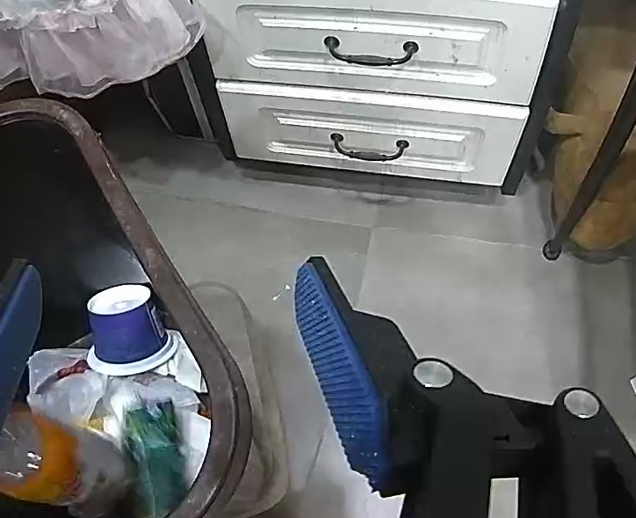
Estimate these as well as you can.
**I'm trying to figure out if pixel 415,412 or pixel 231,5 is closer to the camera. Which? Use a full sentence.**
Weighing pixel 415,412 against pixel 231,5 for camera distance, the nearer is pixel 415,412.

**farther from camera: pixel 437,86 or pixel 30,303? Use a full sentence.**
Of pixel 437,86 and pixel 30,303, the one with the larger depth is pixel 437,86.

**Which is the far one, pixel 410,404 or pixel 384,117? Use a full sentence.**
Comparing pixel 384,117 and pixel 410,404, the more distant object is pixel 384,117.

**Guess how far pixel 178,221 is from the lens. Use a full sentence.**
From the lens, pixel 178,221 is about 900 mm away.

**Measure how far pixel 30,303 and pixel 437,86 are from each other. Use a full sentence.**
The direct distance between pixel 30,303 and pixel 437,86 works out to 632 mm.

